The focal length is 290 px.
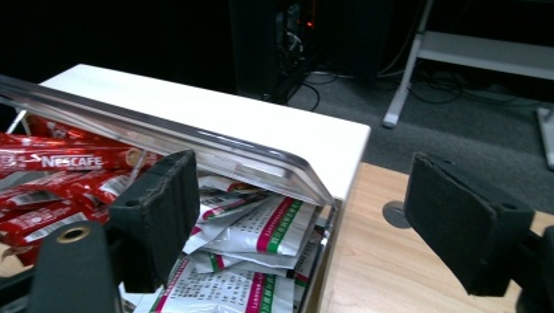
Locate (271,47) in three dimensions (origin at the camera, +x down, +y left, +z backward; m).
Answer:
(-0.564, 0.031, -1.486)

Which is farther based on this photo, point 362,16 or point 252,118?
point 362,16

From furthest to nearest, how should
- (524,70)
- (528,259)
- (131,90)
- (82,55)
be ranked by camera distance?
(524,70), (82,55), (131,90), (528,259)

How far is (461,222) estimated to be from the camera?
73mm

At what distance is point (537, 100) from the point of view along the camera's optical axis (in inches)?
65.43

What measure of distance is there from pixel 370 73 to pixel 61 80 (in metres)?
1.560

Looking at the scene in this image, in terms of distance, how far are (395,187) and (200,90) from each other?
358 millimetres

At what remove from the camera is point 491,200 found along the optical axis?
6.5 centimetres

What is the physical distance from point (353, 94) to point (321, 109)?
0.256m

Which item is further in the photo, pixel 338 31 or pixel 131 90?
pixel 338 31

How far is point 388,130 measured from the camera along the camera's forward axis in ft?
5.009

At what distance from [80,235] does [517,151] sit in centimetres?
178.0

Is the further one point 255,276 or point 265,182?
point 255,276

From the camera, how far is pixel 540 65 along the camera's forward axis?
1.405m

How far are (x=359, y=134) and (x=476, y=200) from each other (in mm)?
111

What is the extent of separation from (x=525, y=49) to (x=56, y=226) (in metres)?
1.899

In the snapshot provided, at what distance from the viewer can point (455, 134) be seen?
1.480 meters

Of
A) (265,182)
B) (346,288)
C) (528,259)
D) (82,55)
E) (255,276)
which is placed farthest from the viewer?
(82,55)

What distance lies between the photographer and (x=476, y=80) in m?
1.795

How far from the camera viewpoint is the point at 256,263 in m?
0.176

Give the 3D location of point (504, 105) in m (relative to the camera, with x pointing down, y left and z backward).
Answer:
(-0.294, -1.310, -1.644)

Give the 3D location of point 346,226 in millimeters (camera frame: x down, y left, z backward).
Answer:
(100, -100, -415)

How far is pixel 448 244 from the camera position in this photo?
0.255 feet
